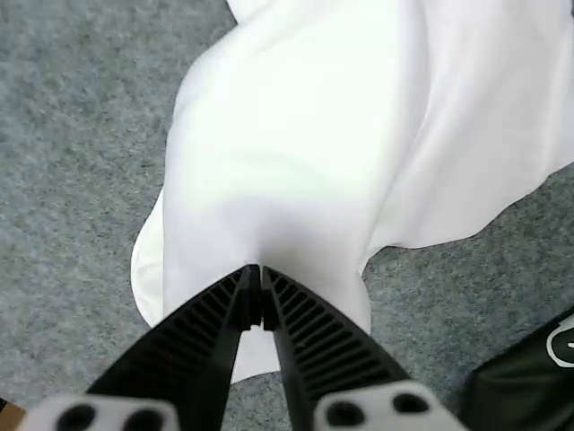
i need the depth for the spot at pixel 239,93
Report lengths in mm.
139 millimetres

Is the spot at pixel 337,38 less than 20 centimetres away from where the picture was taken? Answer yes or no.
Yes

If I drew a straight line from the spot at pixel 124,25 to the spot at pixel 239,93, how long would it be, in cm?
5.1 centimetres

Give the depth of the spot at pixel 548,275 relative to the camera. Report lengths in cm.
20.0 centimetres

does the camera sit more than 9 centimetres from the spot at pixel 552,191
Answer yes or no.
Yes

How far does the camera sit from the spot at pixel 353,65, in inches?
5.2 inches

